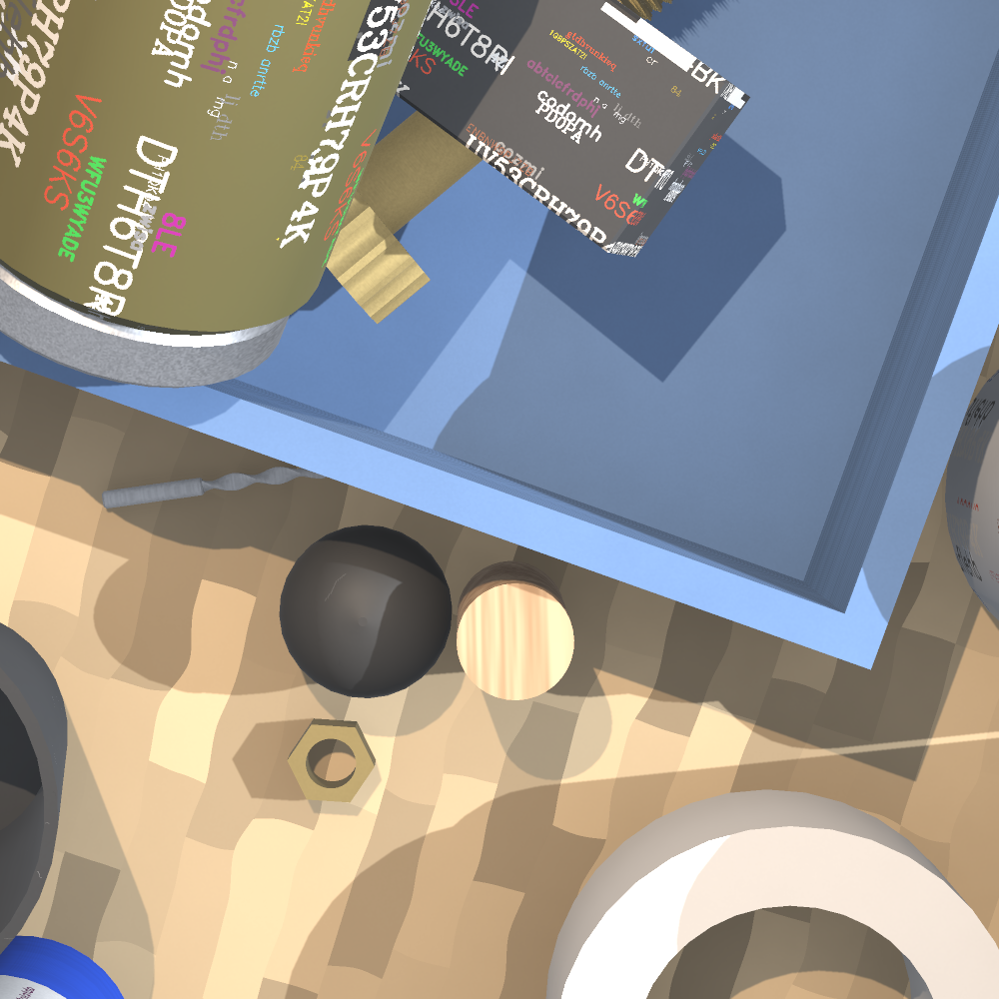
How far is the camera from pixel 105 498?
0.66 metres

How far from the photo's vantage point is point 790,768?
66.9 cm

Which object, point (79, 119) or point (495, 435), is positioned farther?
point (495, 435)

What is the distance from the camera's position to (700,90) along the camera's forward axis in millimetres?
571

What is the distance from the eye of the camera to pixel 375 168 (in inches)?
24.48

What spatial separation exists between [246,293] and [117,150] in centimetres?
4.5

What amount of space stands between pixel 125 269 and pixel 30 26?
5.3cm

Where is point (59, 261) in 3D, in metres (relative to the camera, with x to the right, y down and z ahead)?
(-0.091, -0.049, 0.539)

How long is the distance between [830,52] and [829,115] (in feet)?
0.05

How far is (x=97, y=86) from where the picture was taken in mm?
517

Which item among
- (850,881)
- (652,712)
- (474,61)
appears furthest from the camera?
(652,712)

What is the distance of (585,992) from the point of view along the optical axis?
2.047 ft

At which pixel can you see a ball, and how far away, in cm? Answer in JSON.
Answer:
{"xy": [366, 611], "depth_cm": 62.2}

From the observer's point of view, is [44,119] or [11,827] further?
[11,827]

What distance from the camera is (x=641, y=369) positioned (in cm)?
65.9

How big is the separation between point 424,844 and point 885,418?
0.16 meters

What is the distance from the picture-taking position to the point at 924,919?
624 mm

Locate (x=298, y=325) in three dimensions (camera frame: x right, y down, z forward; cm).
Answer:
(-5.1, -4.4, 65.6)
